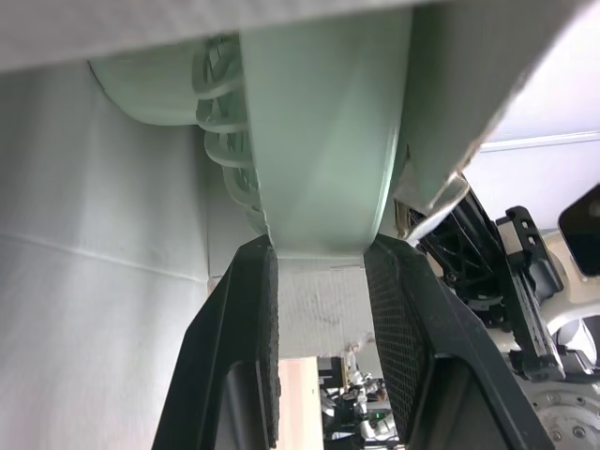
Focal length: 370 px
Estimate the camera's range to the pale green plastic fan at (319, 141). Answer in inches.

~2.5 in.

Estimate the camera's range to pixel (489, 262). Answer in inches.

~6.9 in.

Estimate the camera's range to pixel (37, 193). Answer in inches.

~3.5 in.

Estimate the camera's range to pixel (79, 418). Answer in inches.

~3.8 in.

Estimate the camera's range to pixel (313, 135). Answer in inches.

~2.5 in.

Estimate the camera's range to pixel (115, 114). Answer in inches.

~4.8 in.

